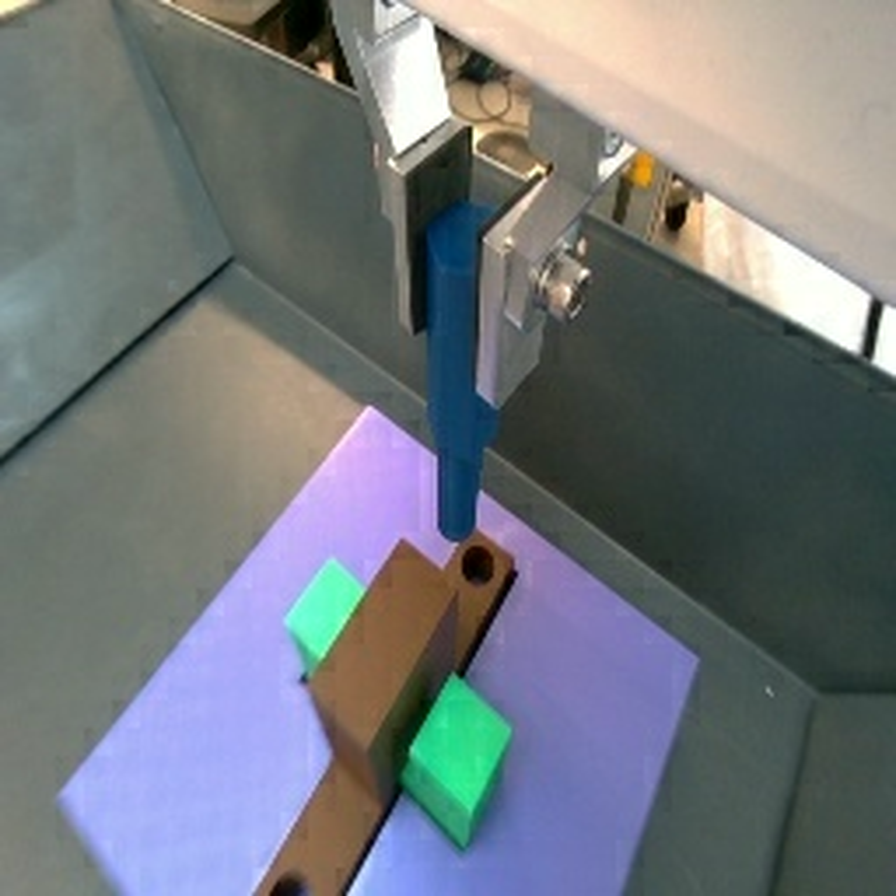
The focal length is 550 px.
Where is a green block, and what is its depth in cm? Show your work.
Location: (456, 761)
Edge pixels: (430, 814), (486, 701)
Span in the image = sqrt((486 - 430)^2 + (814 - 701)^2) = 126 px
True span: about 5.3 cm
Distance from the camera = focal length * true span / span in the image = 550 * 5.3 / 126 = 23.1 cm
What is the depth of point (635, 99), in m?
0.07
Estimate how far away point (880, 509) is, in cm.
27.3
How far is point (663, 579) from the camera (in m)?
0.37
